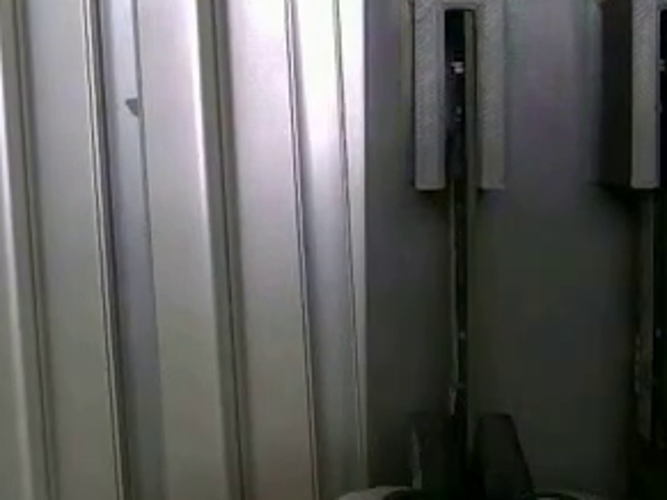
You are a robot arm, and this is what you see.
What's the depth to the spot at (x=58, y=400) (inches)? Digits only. 7.6
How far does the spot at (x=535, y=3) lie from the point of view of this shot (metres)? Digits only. 0.166
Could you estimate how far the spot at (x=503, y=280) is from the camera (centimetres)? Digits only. 17.2
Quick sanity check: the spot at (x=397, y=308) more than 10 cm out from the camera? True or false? true
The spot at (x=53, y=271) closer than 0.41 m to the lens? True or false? true
